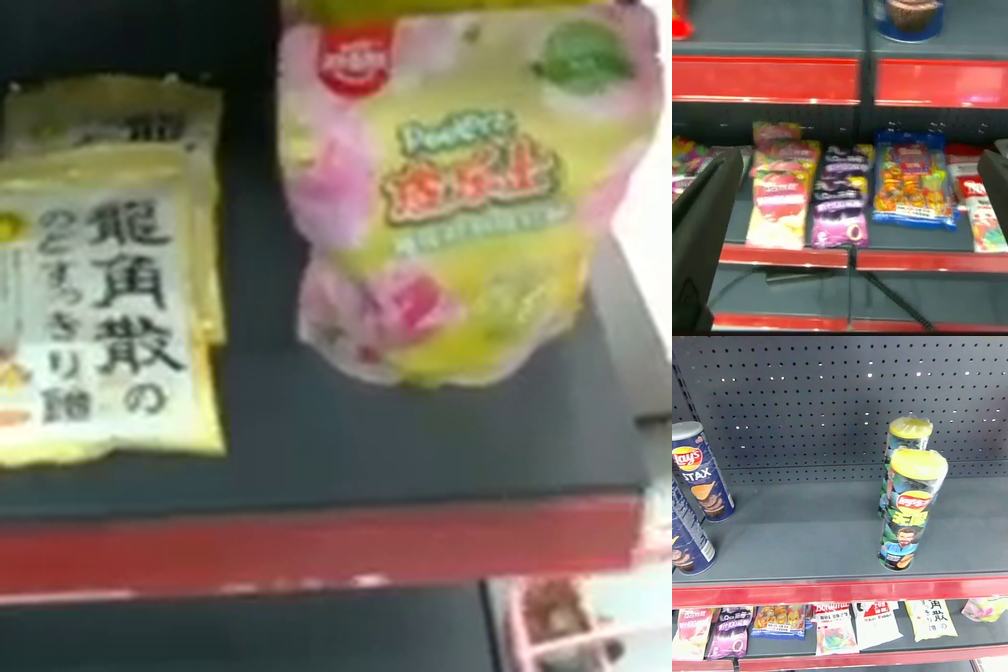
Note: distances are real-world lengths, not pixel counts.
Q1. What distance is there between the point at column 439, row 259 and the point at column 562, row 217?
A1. 5.9 cm

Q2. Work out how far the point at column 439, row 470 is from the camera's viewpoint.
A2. 64.7 cm

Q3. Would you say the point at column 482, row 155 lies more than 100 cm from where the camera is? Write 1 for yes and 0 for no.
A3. 0

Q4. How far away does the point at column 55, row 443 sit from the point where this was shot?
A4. 61.3 cm

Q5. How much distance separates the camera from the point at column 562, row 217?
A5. 60.1 cm

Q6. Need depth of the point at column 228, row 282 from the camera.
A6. 69.3 cm

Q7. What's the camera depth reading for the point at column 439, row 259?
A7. 60.4 cm

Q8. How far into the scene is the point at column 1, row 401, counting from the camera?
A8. 61.8 cm

